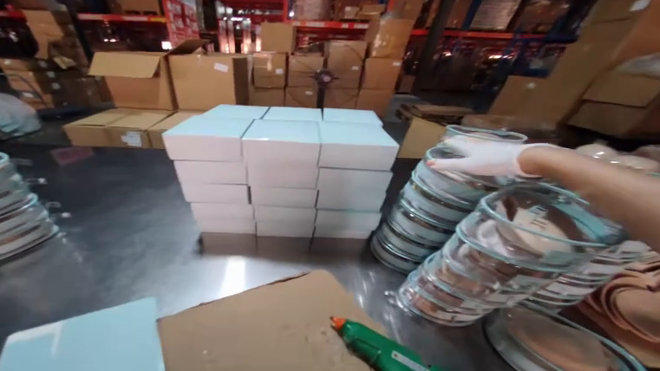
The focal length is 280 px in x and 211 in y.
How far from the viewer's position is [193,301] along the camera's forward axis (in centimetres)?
46.3

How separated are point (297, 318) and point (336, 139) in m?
0.422

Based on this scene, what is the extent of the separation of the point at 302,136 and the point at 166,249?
45.1cm

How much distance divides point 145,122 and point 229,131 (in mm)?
1775

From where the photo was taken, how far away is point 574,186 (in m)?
0.317

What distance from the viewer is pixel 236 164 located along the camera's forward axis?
0.507m

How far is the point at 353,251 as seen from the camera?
2.335ft

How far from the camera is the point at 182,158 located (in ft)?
1.591

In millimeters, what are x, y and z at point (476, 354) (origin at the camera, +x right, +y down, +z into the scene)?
(247, 386, 508)

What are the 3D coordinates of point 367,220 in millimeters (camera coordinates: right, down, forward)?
(79, 103, 637)

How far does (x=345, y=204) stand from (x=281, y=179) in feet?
0.514

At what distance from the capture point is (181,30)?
7.187 meters

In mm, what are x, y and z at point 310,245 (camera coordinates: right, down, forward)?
(-54, 205, 707)

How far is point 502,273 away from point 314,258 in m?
0.430

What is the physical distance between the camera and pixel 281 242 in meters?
0.687

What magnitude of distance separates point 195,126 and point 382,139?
1.198 feet

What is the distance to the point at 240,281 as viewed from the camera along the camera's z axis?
54.8cm

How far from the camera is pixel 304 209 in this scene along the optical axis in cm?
60.5
